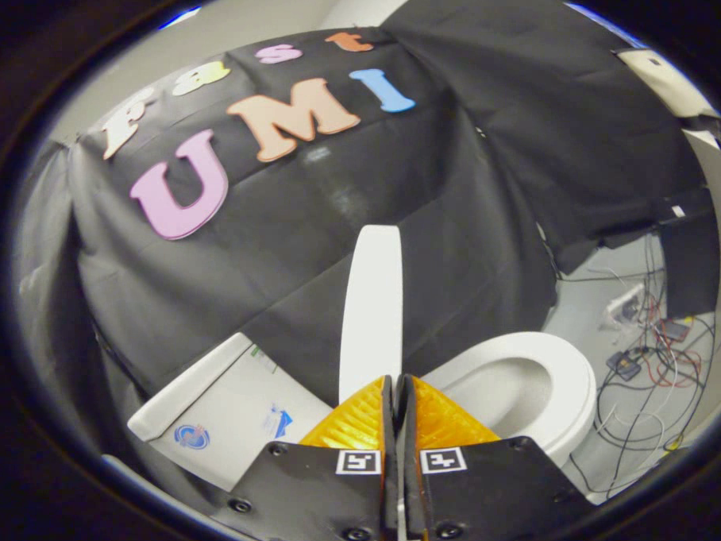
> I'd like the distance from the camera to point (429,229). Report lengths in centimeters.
79.9
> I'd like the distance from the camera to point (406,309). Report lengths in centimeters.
77.5
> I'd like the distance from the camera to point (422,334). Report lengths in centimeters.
79.2
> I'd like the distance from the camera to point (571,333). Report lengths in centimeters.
76.2
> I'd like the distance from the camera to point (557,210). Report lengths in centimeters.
84.2
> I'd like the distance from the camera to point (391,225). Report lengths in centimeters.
75.9
